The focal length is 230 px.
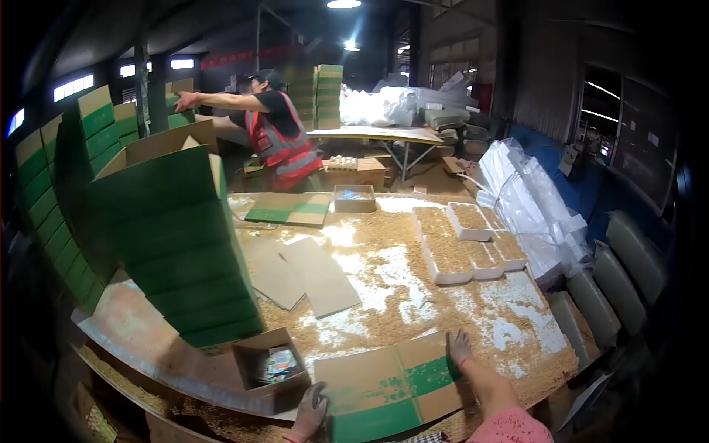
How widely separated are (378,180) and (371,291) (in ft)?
5.191

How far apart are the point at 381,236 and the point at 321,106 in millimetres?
2409

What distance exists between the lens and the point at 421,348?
1.948 ft

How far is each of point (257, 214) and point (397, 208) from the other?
794mm

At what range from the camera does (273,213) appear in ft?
3.846

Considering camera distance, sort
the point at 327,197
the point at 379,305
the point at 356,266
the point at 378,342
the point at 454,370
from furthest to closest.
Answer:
the point at 327,197 > the point at 356,266 > the point at 379,305 > the point at 378,342 > the point at 454,370

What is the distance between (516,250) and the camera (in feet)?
2.886

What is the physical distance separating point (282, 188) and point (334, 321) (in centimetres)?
85.7

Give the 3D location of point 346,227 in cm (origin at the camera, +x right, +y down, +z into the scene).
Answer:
(0.8, 4.8, 114.3)

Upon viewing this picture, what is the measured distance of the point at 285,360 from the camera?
0.532m

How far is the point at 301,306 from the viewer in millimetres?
741

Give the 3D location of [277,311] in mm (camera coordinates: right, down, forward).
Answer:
(-232, 320, 710)

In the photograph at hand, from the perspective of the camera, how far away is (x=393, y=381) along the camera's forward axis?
50.4cm

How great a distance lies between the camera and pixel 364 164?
2140 millimetres

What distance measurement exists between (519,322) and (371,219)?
2.954 ft

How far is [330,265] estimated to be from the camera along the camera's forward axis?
918 mm

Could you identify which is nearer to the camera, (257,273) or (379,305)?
(379,305)

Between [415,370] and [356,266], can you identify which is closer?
[415,370]

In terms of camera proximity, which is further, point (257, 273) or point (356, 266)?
point (356, 266)

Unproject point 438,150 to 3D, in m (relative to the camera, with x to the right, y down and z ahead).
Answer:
(1.496, -1.075, 3.287)

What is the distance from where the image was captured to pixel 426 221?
107.2 cm

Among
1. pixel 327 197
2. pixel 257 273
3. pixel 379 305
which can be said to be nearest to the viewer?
pixel 379 305

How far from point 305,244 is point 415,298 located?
53.4 centimetres
